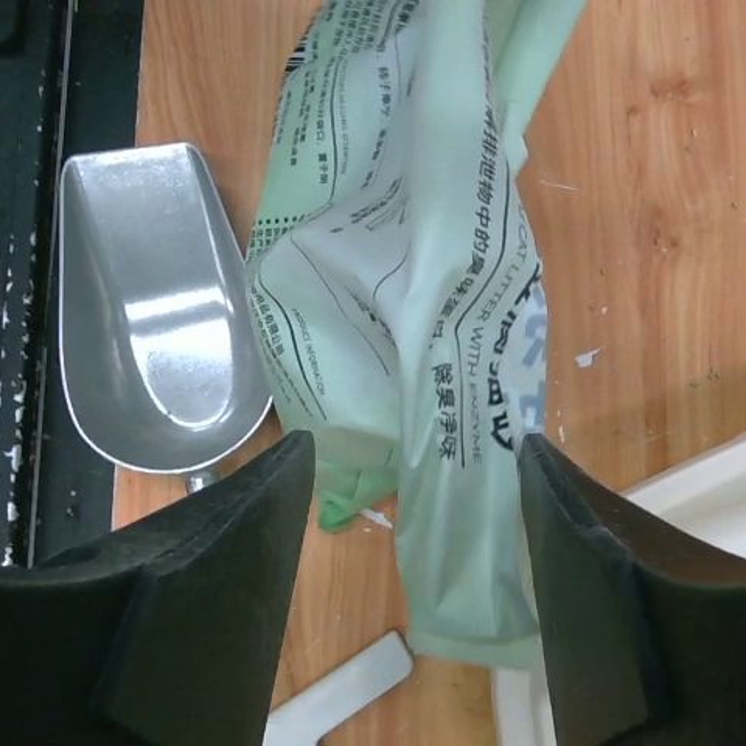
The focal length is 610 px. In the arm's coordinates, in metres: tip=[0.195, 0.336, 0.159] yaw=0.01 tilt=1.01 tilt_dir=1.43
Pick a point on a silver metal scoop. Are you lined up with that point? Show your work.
Silver metal scoop: at (163, 381)
Where the gripper would land if lowered straight down: (415, 448)
Offset right in the picture ≈ -0.088 m
Offset up in the picture ≈ 0.028 m
Picture right, in the arm's axes = (cos(yaw), sin(yaw)) = (cos(0.01), sin(0.01)) = (1.000, 0.010)
Picture up, in the arm's axes = (-sin(yaw), cos(yaw)) = (-0.010, 1.000)
Move = offset right × picture right + offset up × picture up = -0.088 × (1.000, 0.010) + 0.028 × (-0.010, 1.000) = (-0.088, 0.027) m
Target = tip + move = (0.195, 0.336) + (-0.088, 0.027) = (0.107, 0.363) m
Length of the move = √((-0.088)² + 0.027²) = 0.092 m
Lined up (within 0.02 m)? 0.092 ≥ 0.02, so no
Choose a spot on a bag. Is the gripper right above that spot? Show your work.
Bag: at (400, 303)
Where the gripper would land if lowered straight down: (415, 448)
Offset right in the picture ≈ -0.009 m
Offset up in the picture ≈ 0.028 m
Picture right, in the arm's axes = (cos(yaw), sin(yaw)) = (cos(0.01), sin(0.01)) = (1.000, 0.010)
Picture up, in the arm's axes = (-sin(yaw), cos(yaw)) = (-0.010, 1.000)
Move = offset right × picture right + offset up × picture up = -0.009 × (1.000, 0.010) + 0.028 × (-0.010, 1.000) = (-0.009, 0.028) m
Target = tip + move = (0.195, 0.336) + (-0.009, 0.028) = (0.186, 0.364) m
Length of the move = √((-0.009)² + 0.028²) = 0.029 m
Lined up (within 0.02 m)? 0.029 ≥ 0.02, so no
